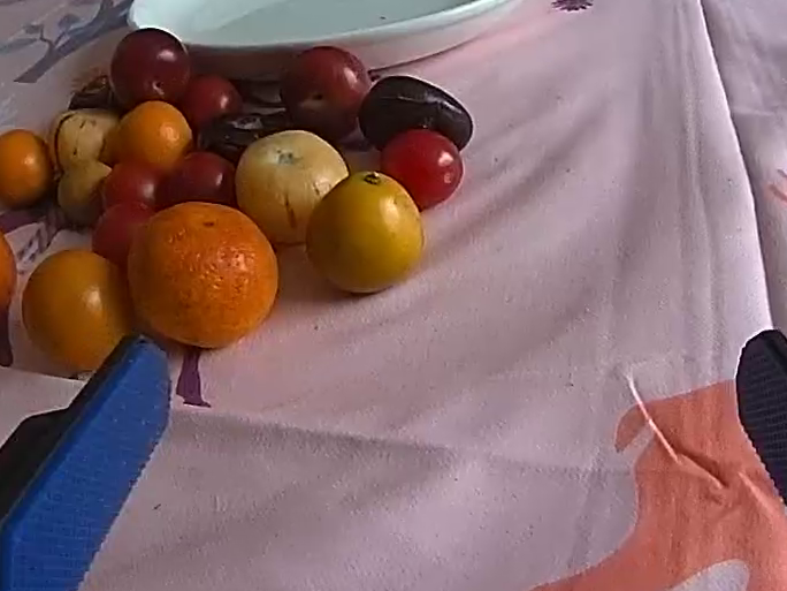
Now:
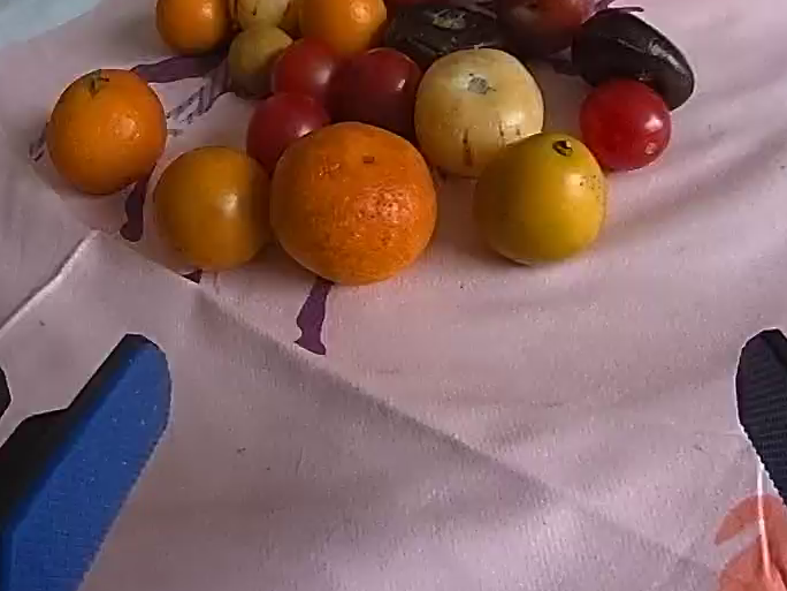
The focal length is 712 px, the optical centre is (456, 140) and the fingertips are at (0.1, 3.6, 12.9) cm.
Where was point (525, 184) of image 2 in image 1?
[349, 213]
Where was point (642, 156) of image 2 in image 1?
[442, 188]
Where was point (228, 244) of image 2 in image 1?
[99, 330]
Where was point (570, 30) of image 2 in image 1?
[354, 109]
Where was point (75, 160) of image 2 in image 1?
out of view
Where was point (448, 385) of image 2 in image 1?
[330, 400]
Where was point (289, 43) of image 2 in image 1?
[111, 170]
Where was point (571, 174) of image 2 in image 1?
[385, 198]
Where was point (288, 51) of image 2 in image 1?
[112, 175]
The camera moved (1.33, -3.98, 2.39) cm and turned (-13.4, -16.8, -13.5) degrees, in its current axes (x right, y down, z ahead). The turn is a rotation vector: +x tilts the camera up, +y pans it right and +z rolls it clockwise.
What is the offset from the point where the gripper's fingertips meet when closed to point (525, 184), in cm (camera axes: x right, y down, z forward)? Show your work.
Match in image 1: (349, 213)
Lens distortion: small
Without the rotation = (349, 213) rotated by (13.4, 16.8, 13.5) degrees = (564, 44)
Shift in y = 44 − 184 = -140 px
Pixels from centre = 44 − 140 = -96 px
Depth = (focal length × move down − pixels from centre × move ahead) / shift = (712 × (-3.98) − (-96) × 2.39) / (-140) = (-2833.76 − (-229.44)) / (-140) = -2604.32 / (-140) = 18.6 cm
Right of the camera = (x − centre x) × depth / focal length = (525 − 456) × 18.6 / 712 = 1.8 cm
Down from the camera = (y − centre y) × depth / focal length = (184 − 140) × 18.6 / 712 = 1.1 cm
Offset = (right, down, depth) − fingertips = (1.8, 1.1, 18.6) − (0.1, 3.6, 12.9) = (1.7, -2.5, 5.7) cm
Between the fingers? no
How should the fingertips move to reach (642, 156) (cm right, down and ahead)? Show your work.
Match in image 1: (442, 188)
Lens distortion: small
Without the rotation = (442, 188) rotated by (13.4, 16.8, 13.5) degrees = (665, 40)
Shift in y = 40 − 156 = -116 px
Pixels from centre = 40 − 140 = -100 px
Depth = (focal length × move down − pixels from centre × move ahead) / shift = (712 × (-3.98) − (-100) × 2.39) / (-116) = (-2833.76 − (-239)) / (-116) = -2594.76 / (-116) = 22.4 cm
Right of the camera ≈ 6.0 cm
Down from the camera ≈ 0.5 cm
Offset = (right, down, depth) − fingertips = (6.0, 0.5, 22.4) − (0.1, 3.6, 12.9) = (5.9, -3.1, 9.5) cm
Between the fingers? no
